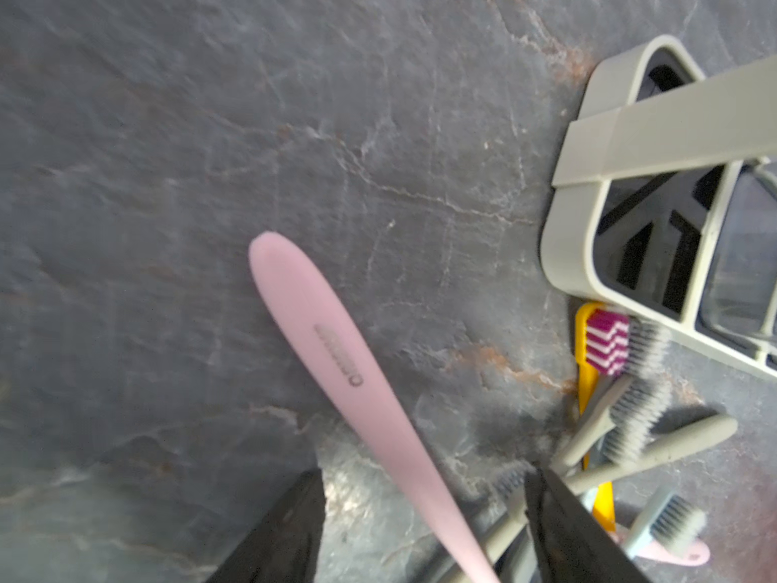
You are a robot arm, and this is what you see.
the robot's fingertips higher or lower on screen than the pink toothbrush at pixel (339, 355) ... lower
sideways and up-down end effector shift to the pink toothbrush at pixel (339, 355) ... 0.02 metres left; 0.04 metres up
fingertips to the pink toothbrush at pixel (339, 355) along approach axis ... 0.01 metres
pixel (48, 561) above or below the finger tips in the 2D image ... below
